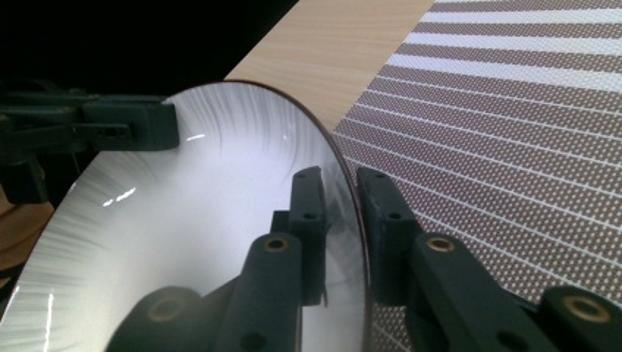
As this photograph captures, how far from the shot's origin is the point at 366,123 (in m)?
0.196

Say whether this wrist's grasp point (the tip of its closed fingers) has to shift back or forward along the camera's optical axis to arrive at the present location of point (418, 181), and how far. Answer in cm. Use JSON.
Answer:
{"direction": "forward", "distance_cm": 4.4}

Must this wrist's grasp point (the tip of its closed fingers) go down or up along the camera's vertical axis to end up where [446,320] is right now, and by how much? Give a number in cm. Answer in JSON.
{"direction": "down", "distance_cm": 1.7}

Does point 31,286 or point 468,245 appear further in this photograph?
point 31,286

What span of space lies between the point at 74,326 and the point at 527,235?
21.5cm

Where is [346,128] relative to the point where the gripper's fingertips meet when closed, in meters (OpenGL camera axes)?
(0.014, 0.036, -0.088)

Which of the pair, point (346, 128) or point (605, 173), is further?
point (346, 128)

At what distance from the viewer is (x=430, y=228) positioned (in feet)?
0.461

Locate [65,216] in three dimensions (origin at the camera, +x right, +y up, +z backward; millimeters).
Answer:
(-132, -22, -170)

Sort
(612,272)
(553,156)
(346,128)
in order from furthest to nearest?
(346,128), (553,156), (612,272)

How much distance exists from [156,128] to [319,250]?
0.122 m

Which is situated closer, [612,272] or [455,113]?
[612,272]

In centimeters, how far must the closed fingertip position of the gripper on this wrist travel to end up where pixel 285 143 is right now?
4.4

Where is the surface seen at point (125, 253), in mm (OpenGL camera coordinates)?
(-103, -44, -177)

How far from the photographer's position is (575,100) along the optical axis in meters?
0.144

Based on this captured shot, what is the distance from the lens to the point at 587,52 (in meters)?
0.155

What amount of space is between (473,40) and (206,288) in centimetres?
21.2

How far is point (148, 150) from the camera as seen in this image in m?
0.162

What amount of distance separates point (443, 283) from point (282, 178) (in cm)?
10.8

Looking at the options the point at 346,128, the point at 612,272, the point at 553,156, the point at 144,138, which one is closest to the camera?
the point at 612,272

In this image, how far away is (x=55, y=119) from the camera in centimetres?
14.4

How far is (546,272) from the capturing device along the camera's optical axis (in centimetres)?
11.3

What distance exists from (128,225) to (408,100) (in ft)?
0.583

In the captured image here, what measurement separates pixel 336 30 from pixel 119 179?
208mm

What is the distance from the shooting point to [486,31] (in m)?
0.193

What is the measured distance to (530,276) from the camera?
0.114 meters

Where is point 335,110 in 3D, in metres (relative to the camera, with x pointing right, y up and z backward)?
(0.017, 0.043, -0.216)
